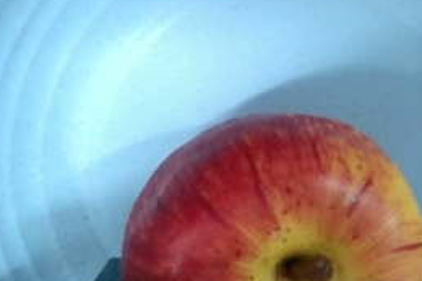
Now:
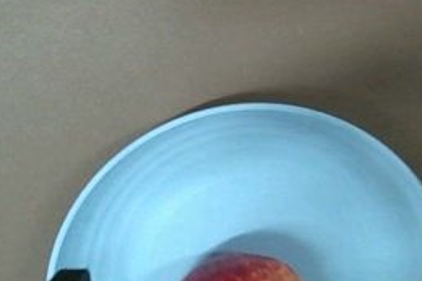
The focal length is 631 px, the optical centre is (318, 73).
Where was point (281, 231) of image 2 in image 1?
[341, 82]
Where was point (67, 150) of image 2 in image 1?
out of view
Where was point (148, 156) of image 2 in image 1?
out of view
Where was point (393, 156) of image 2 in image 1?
out of view
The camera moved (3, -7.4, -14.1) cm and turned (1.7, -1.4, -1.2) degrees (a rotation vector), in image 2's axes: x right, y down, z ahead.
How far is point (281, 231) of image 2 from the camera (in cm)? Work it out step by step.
In image 1: (341, 82)
Lens distortion: small
Corrected for the turn = (341, 82) rotated by (-1.7, 1.4, 1.2) degrees = (356, 101)
Disparity in y = 101 − 231 = -130 px
Pixels from centre = 101 − 73 = 28 px
Depth = (focal length × move down − pixels from centre × move ahead) / disparity = (631 × (-7.4) − 28 × (-14.1)) / (-130) = (-4669.4 − (-394.8)) / (-130) = -4274.6 / (-130) = 32.9 cm
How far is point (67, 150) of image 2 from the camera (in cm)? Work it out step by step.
In image 1: out of view, so can't triangulate
Estimated depth ≈ 31.3 cm
